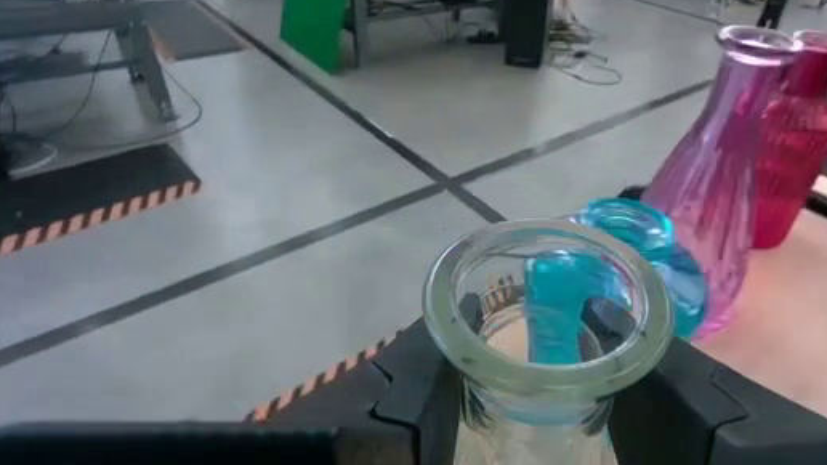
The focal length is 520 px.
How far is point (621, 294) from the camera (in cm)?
9.0
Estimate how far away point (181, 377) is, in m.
1.402
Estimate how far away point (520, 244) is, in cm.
9.6
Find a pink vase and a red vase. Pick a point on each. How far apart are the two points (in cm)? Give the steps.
Pink vase: pixel (701, 190), depth ~ 23.9 cm
Red vase: pixel (800, 124), depth ~ 29.1 cm
Difference across the image ~ 8.8 cm
Depth difference = 29.1 - 23.9 = 5.2 cm
Distance = sqrt(difference across the image**2 + depth difference**2) = sqrt(8.8**2 + 5.2**2) = 10.2 cm
